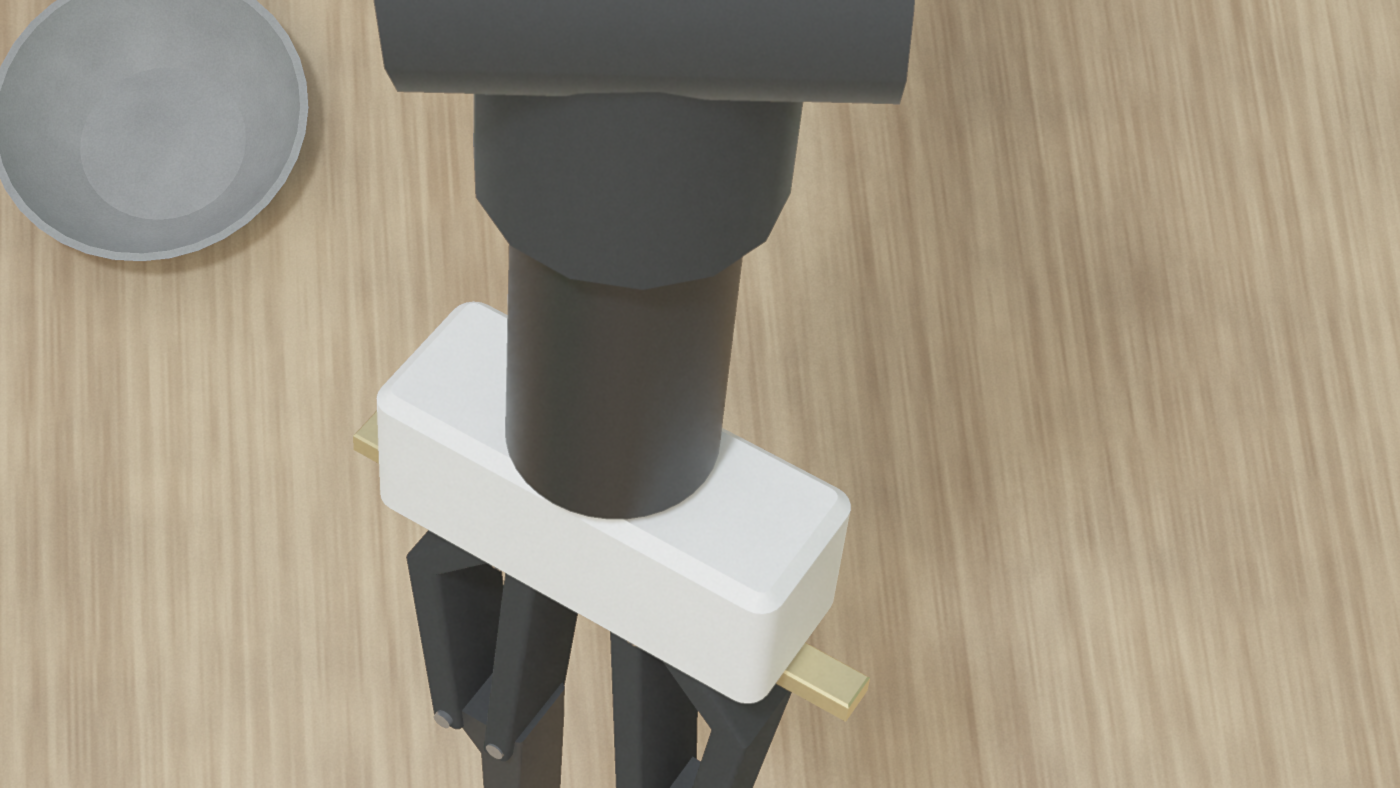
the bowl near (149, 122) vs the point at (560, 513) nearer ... point at (560, 513)
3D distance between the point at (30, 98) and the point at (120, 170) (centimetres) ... 4.2
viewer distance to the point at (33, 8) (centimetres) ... 102.5
